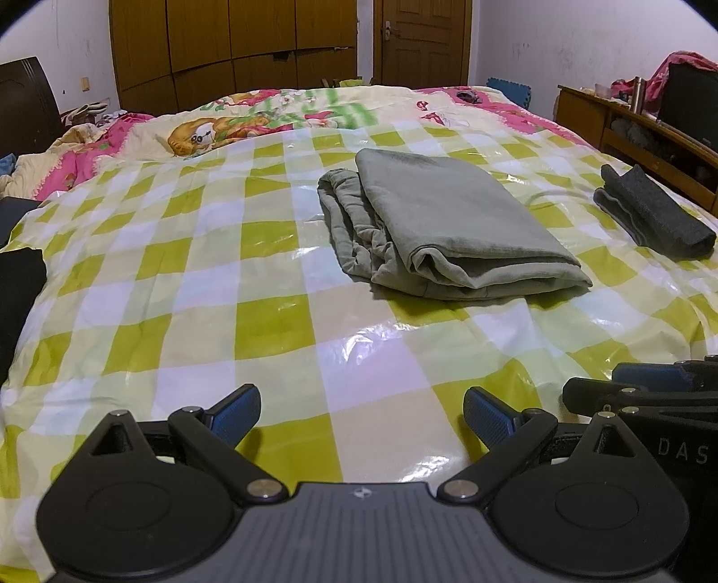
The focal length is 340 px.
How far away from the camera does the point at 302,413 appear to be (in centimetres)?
17.2

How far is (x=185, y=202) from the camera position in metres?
0.362

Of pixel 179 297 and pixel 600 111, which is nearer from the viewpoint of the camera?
pixel 179 297

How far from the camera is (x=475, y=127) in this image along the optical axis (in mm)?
667

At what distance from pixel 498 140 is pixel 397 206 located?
448 millimetres

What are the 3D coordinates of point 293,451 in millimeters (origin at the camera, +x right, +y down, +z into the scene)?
(-33, 68, 151)

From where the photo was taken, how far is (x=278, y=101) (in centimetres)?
88.3

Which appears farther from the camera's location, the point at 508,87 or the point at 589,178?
the point at 508,87

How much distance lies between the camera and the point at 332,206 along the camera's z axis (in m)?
0.325

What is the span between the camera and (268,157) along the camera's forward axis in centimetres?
52.1

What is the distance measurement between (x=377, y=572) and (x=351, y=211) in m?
0.288

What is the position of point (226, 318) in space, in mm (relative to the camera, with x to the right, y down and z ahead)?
(-99, 5, 234)

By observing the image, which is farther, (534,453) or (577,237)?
(577,237)

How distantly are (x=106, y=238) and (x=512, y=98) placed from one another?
280.4 centimetres

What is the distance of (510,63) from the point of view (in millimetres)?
1986

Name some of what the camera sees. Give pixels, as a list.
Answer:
- black garment (17, 305)

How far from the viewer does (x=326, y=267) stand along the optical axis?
27.7 centimetres

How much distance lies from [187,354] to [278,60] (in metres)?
2.270
